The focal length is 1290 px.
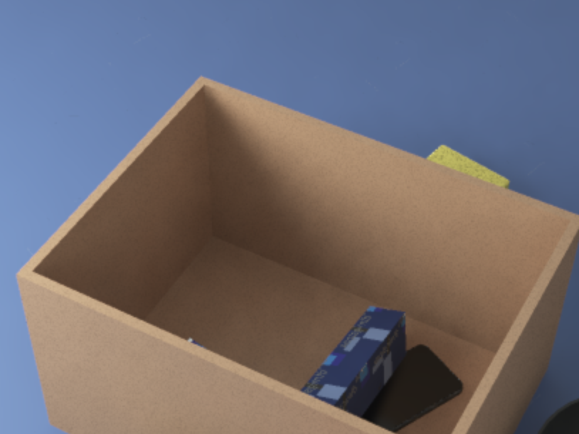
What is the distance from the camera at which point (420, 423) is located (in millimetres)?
1257

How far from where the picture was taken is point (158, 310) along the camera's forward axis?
1.355 meters

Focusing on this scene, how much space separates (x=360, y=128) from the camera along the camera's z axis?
1559 millimetres

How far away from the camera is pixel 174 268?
136.8 centimetres

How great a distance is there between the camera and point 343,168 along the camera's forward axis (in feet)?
4.108

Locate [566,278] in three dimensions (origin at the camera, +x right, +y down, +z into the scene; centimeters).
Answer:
(25.5, 5.6, 118.9)

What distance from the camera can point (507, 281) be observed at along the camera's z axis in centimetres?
124.0

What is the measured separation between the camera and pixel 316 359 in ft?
4.302

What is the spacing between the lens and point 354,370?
1190mm

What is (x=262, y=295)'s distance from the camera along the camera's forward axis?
137.1 cm

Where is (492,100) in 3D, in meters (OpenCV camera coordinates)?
(0.251, -0.144, 1.596)
